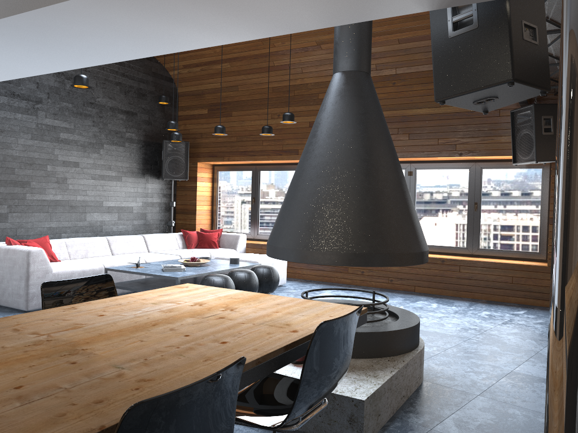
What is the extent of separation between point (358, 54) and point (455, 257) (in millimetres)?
4371

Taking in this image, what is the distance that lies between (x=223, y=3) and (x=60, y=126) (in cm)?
571

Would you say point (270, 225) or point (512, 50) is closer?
point (512, 50)

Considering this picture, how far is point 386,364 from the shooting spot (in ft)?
10.3

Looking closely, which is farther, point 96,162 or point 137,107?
point 137,107

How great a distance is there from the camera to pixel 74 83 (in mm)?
5276

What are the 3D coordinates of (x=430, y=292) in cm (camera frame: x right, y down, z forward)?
(203, 111, 717)

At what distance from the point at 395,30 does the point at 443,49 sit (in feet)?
15.3

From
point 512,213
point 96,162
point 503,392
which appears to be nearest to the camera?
point 503,392

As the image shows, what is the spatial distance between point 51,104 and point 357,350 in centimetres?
610

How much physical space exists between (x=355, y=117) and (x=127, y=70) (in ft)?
20.1

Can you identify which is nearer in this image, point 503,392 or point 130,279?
point 503,392

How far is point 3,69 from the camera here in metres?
3.99

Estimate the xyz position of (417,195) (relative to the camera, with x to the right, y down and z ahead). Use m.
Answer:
(1.98, -0.31, 7.74)

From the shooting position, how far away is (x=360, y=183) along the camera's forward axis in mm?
3319

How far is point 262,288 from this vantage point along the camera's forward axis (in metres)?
6.10

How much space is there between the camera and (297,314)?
2.33 meters

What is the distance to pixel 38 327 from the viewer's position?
6.45 feet

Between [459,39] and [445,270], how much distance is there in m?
4.96

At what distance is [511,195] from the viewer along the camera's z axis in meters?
7.07

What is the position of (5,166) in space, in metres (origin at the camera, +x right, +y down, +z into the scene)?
(-3.78, -0.66, 6.69)

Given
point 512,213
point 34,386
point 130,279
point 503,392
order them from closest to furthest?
point 34,386
point 503,392
point 130,279
point 512,213

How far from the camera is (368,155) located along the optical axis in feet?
11.1
